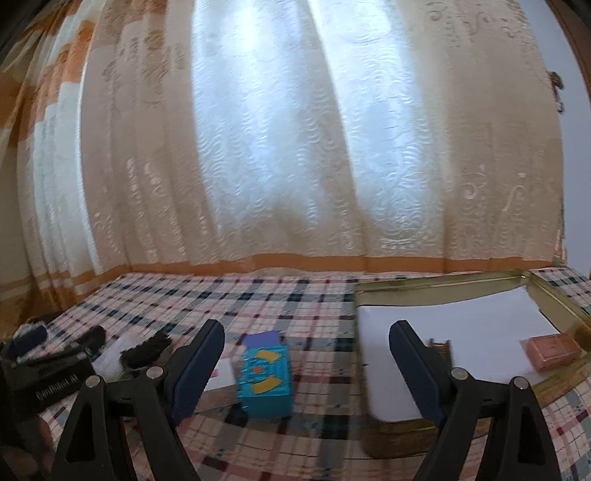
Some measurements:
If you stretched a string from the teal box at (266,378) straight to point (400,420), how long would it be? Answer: 4.5 in
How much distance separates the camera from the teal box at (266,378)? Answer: 6.9 in
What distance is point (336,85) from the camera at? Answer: 13.1 in
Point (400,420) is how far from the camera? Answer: 3.9 in
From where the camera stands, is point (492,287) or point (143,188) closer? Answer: point (492,287)
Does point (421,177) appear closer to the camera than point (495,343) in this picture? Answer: no
